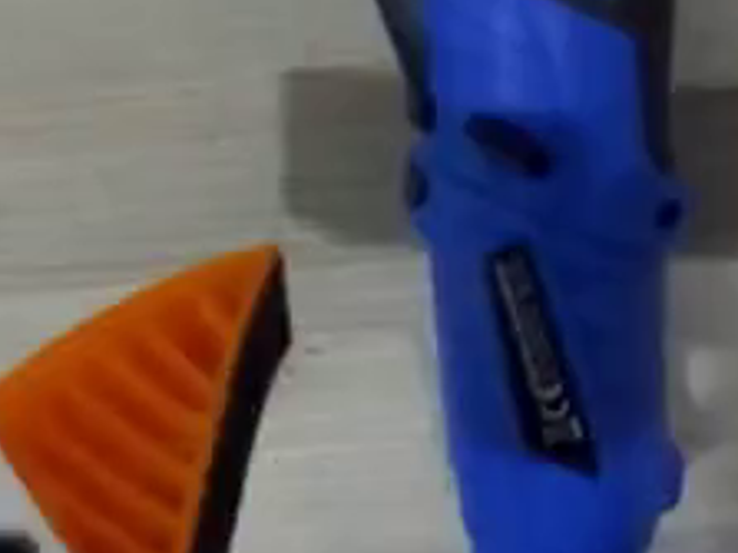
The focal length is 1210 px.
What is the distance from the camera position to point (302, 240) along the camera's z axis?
27.0 cm

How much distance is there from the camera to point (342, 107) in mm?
257

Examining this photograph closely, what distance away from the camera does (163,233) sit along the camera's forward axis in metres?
0.28

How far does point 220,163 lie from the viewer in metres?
0.27

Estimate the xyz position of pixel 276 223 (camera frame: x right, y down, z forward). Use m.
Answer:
(-0.020, -0.012, 0.269)

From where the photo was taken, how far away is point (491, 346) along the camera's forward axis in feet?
0.76

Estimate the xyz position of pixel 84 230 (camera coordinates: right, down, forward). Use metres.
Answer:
(-0.062, -0.010, 0.279)

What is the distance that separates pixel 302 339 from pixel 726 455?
0.10 metres

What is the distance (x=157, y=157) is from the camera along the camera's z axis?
0.883 feet

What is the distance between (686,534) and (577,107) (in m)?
0.12

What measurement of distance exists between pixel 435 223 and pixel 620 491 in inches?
2.57

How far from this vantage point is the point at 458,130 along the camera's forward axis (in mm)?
218

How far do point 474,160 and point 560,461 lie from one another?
0.204 ft

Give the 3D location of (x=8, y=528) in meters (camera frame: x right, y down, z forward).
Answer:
(-0.038, 0.027, 0.135)

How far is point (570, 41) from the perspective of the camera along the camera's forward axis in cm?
20.8

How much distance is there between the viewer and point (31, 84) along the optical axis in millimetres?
268
